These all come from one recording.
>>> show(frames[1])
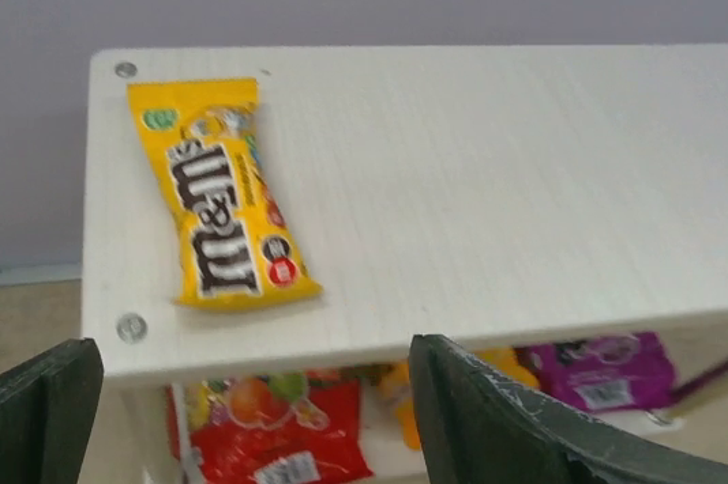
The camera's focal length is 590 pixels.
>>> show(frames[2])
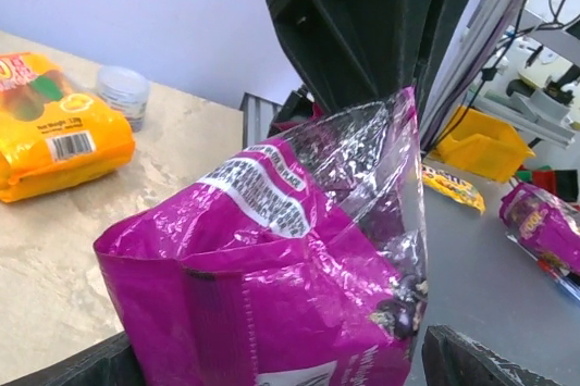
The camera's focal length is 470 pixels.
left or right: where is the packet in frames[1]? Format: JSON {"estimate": "left"}
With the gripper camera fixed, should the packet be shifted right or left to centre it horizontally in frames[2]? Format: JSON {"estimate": "right"}
